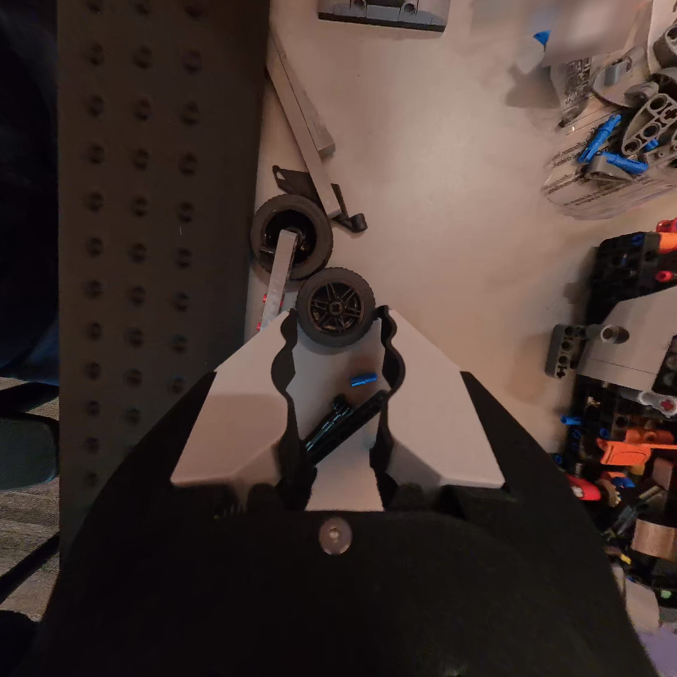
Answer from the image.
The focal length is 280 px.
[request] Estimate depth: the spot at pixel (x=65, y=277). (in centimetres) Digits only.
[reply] 14.6
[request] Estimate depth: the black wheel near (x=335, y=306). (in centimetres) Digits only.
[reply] 14.9
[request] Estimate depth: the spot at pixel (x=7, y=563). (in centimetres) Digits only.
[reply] 101.5
